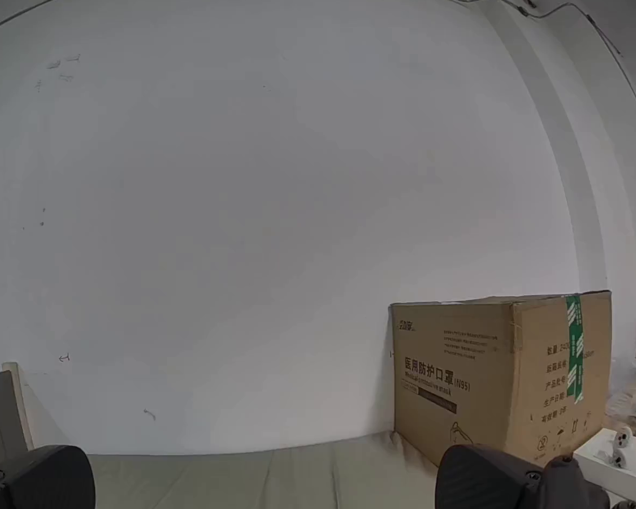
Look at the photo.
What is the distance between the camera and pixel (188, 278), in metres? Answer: 0.989 metres
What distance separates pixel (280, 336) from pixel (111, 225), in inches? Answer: 29.5 inches
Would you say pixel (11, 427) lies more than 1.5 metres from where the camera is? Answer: no
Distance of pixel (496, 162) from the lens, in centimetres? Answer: 141.2 centimetres
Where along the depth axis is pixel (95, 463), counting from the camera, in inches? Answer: 27.0 inches
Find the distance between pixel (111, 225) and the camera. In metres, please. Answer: 0.952 metres
